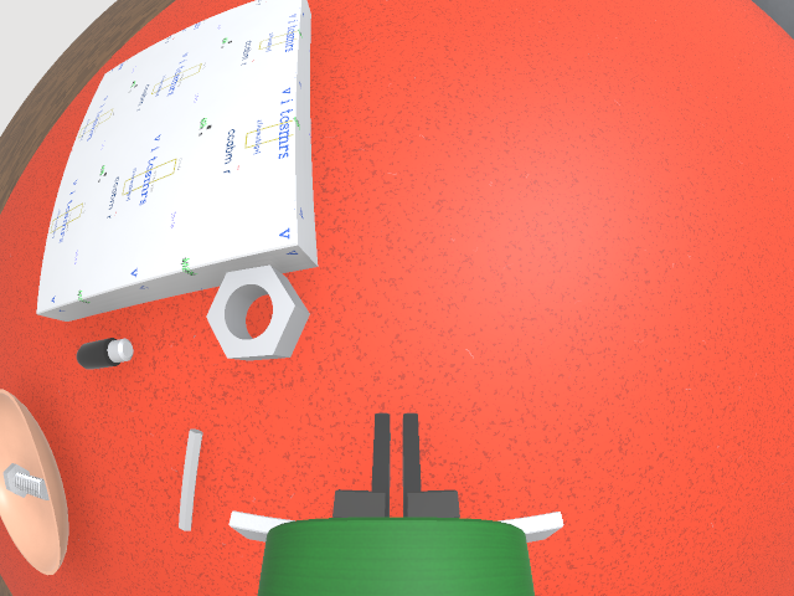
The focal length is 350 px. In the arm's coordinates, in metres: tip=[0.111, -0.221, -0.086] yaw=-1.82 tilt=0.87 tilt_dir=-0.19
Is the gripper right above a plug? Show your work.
Plug: at (104, 353)
Spot straight below the gripper: (398, 418)
Offset right in the image ~ -0.164 m
Offset up in the image ~ 0.021 m
Image right, in the arm's axes = (cos(yaw), sin(yaw)) = (cos(-1.82), sin(-1.82)) = (-0.247, -0.969)
Image up, in the arm's axes = (-sin(yaw), cos(yaw)) = (0.969, -0.247)
Move = offset right * image right + offset up * image up = -0.164 * (-0.247, -0.969) + 0.021 * (0.969, -0.247) = (0.061, 0.154) m
Target = tip + move = (0.111, -0.221) + (0.061, 0.154) = (0.172, -0.067) m
Length of the move = sqrt(0.061**2 + 0.154**2) = 0.166 m
Lined up (within 0.02 m)? 0.166 >= 0.02, so no
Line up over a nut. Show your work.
Nut: at (238, 304)
Spot straight below the gripper: (398, 418)
Offset right in the image ~ -0.073 m
Offset up in the image ~ 0.049 m
Image right, in the arm's axes = (cos(yaw), sin(yaw)) = (cos(-1.82), sin(-1.82)) = (-0.247, -0.969)
Image up, in the arm's axes = (-sin(yaw), cos(yaw)) = (0.969, -0.247)
Move = offset right * image right + offset up * image up = -0.073 * (-0.247, -0.969) + 0.049 * (0.969, -0.247) = (0.066, 0.059) m
Target = tip + move = (0.111, -0.221) + (0.066, 0.059) = (0.177, -0.162) m
Length of the move = sqrt(0.066**2 + 0.059**2) = 0.089 m
Lined up already (within 0.02 m)? 0.089 >= 0.02, so no
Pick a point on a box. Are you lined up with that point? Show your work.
Box: at (189, 167)
Spot straight below the gripper: (398, 418)
Offset right in the image ~ -0.105 m
Offset up in the image ~ 0.118 m
Image right, in the arm's axes = (cos(yaw), sin(yaw)) = (cos(-1.82), sin(-1.82)) = (-0.247, -0.969)
Image up, in the arm's axes = (-sin(yaw), cos(yaw)) = (0.969, -0.247)
Move = offset right * image right + offset up * image up = -0.105 * (-0.247, -0.969) + 0.118 * (0.969, -0.247) = (0.140, 0.073) m
Target = tip + move = (0.111, -0.221) + (0.140, 0.073) = (0.251, -0.148) m
Length of the move = sqrt(0.140**2 + 0.073**2) = 0.158 m
Lined up (within 0.02 m)? 0.158 >= 0.02, so no
